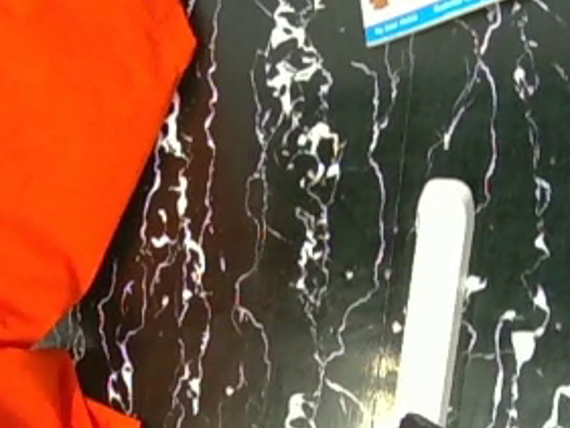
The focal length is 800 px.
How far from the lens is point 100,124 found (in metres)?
0.598

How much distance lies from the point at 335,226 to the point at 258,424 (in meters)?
0.153

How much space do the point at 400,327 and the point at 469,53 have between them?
180mm

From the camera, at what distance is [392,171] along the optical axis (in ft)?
1.802

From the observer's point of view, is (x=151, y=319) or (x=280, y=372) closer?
(x=280, y=372)

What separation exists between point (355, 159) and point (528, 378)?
18.4 cm

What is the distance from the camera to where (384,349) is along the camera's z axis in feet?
1.749

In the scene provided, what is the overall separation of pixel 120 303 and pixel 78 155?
12.8 cm

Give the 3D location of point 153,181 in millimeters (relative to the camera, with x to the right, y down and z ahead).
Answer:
(-107, -25, 641)

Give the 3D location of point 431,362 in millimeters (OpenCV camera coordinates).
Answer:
(90, 93, 499)

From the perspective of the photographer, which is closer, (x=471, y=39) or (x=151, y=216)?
(x=471, y=39)

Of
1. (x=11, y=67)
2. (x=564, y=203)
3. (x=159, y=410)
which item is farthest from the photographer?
(x=159, y=410)

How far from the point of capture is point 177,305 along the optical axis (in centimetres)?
61.4

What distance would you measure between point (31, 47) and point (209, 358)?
0.849 feet

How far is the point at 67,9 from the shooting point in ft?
1.913

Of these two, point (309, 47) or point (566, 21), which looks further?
point (309, 47)

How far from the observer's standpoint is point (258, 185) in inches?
23.45

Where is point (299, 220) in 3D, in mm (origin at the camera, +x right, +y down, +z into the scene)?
(9, 6, 576)

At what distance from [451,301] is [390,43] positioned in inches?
7.15

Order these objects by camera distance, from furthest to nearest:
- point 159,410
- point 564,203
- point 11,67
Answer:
point 159,410
point 11,67
point 564,203

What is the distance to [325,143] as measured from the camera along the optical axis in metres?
0.576

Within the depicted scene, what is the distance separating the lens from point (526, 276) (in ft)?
1.639

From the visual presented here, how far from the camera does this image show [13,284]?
1.902ft
